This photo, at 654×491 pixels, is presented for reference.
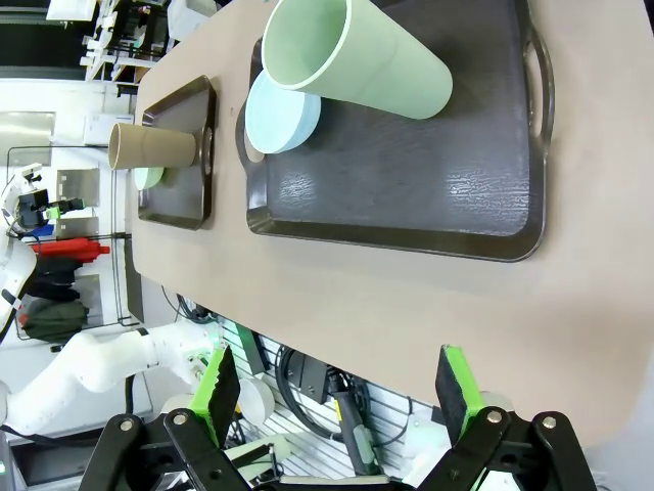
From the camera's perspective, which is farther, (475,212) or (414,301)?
(414,301)

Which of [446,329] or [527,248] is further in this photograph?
[446,329]

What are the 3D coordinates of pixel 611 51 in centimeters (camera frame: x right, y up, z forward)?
(22.6, 16.3, 20.4)

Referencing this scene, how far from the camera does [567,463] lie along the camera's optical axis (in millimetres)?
70

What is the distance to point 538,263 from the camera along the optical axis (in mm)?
277

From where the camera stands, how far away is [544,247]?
273 mm

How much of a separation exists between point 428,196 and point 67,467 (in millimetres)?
4877

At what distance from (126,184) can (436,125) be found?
14.055ft

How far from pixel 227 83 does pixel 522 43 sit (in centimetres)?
48.0

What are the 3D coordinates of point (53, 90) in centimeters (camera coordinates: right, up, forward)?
(-303.7, 178.3, 294.6)

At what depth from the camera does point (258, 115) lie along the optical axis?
42.6 cm

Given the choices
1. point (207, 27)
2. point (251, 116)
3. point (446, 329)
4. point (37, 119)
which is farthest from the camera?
point (37, 119)

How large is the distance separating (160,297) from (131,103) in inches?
92.82

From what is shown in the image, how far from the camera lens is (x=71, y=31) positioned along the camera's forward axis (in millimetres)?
2915

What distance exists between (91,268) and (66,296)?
435 millimetres

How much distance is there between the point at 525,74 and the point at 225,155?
473 mm

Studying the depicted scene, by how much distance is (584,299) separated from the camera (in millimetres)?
251

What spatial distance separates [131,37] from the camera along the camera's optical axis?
2.386 metres

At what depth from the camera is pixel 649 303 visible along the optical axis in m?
0.210

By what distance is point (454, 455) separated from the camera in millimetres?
80

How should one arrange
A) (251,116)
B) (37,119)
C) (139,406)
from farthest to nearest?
(139,406) → (37,119) → (251,116)

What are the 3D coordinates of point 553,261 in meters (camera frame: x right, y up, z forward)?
(0.182, -0.006, 0.268)

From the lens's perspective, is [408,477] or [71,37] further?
[71,37]
